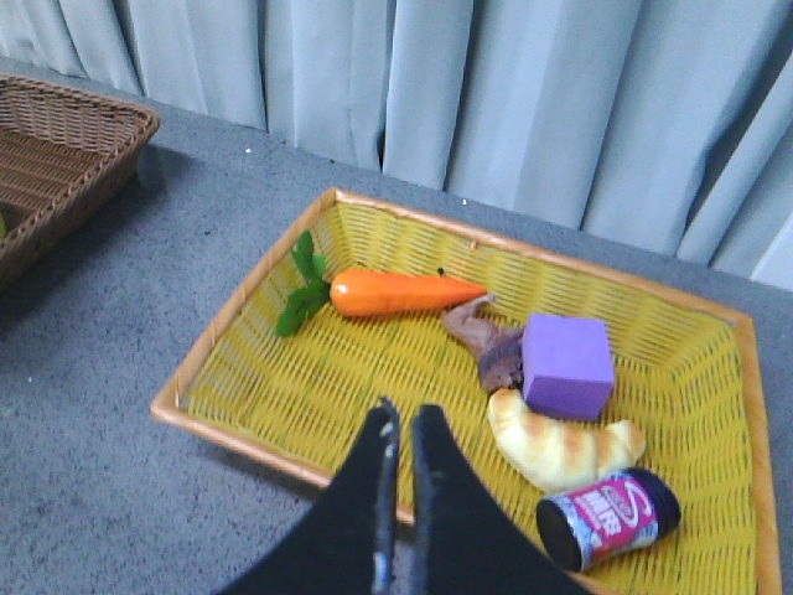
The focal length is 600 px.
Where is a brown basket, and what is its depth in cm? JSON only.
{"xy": [72, 143], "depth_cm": 67.6}
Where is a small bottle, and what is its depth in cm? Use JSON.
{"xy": [604, 520], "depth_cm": 37.5}
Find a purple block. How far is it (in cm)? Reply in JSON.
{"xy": [568, 366], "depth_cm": 45.2}
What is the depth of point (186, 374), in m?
0.415
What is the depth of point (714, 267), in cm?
66.1
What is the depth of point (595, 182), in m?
0.665
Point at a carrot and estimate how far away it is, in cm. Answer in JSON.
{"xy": [362, 291], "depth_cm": 51.8}
